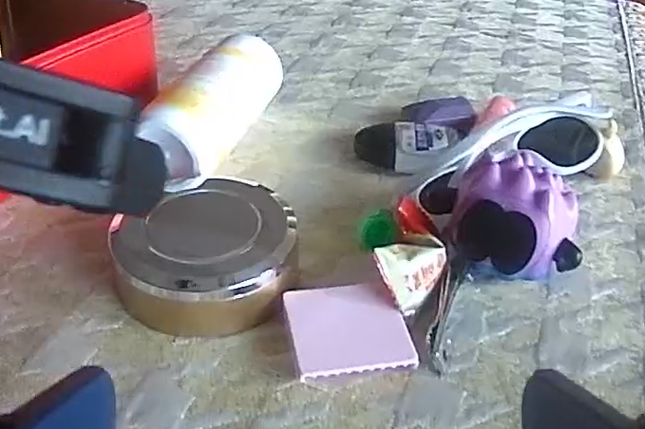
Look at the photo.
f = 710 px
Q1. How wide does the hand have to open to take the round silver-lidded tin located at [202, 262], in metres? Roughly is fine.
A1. The round silver-lidded tin located at [202, 262]: about 0.07 m.

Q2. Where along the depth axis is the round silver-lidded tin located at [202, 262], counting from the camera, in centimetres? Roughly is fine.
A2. It's about 26 cm away.

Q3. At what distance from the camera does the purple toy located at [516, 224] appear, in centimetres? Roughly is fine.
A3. Close to 26 cm.

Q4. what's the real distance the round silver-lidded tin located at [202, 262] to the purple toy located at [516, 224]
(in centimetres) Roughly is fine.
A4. My estimate is 12 cm.

